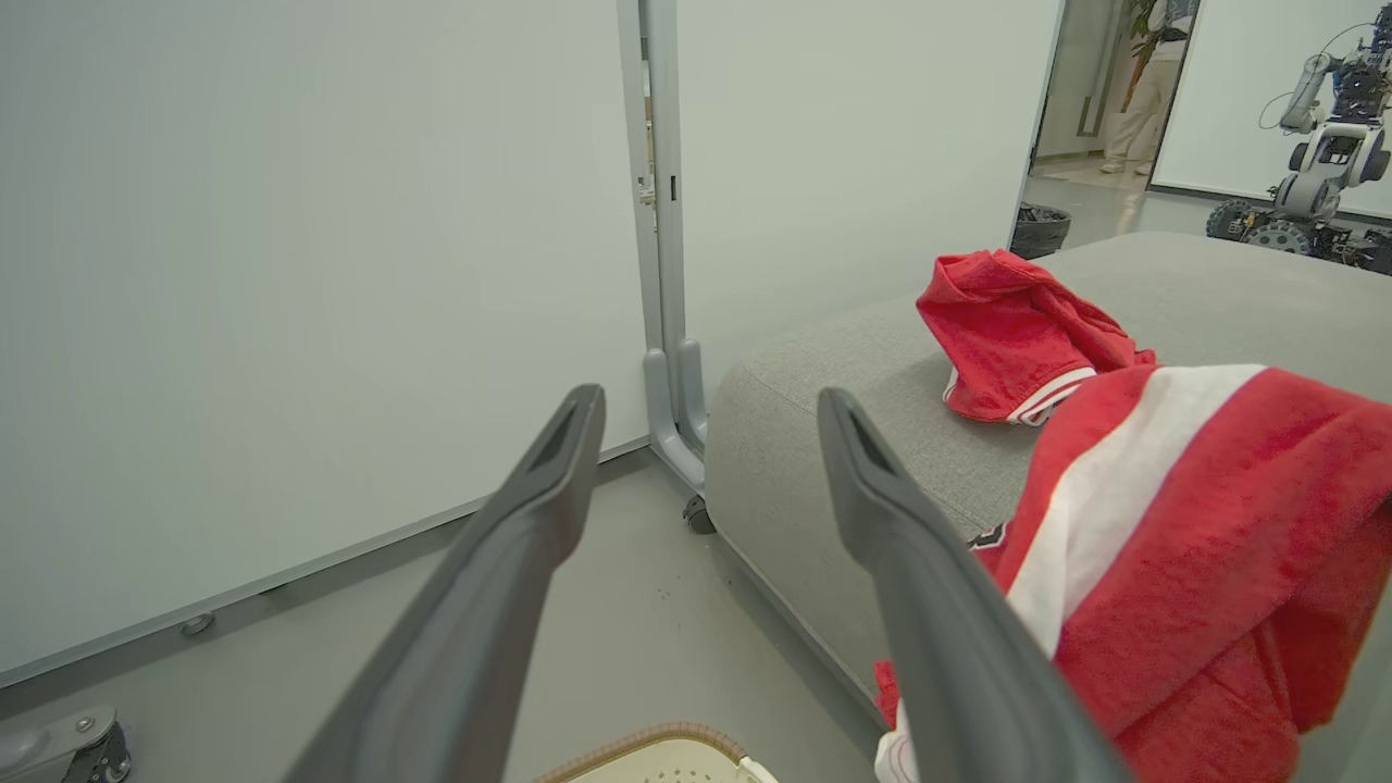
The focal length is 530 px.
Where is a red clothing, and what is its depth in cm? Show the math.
Pixel: (1027, 338)
Edges: (970, 416), (1063, 286)
Size in the image = √((1063 - 970)² + (416 - 286)²) = 160 px
Actual size ≈ 11.9 cm
Depth = focal length × actual size / size in the image = 530 × 11.9 / 160 = 39.4 cm
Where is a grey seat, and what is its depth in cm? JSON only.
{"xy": [1220, 302], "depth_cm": 62.8}
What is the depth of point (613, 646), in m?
0.660
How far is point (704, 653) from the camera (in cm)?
64.8
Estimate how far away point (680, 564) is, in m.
0.771
